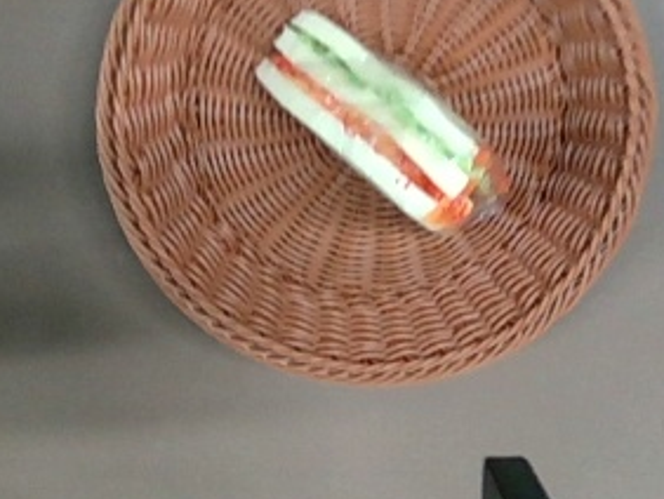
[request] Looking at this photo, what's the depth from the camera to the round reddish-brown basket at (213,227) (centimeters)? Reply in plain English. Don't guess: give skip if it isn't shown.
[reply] From where the picture was taken, the round reddish-brown basket at (213,227) is about 53.5 cm away.
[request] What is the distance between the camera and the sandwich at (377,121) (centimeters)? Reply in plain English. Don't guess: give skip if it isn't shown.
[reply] From the viewpoint of this photo, the sandwich at (377,121) is 43.5 cm away.
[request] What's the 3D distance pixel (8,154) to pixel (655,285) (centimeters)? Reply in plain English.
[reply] Pixel (8,154) and pixel (655,285) are 40.2 cm apart.
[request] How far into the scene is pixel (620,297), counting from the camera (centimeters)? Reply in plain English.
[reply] Pixel (620,297) appears at a camera distance of 56.9 cm.
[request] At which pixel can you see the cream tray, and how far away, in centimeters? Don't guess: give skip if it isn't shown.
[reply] skip
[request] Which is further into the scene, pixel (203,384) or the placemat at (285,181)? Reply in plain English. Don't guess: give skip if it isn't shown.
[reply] skip
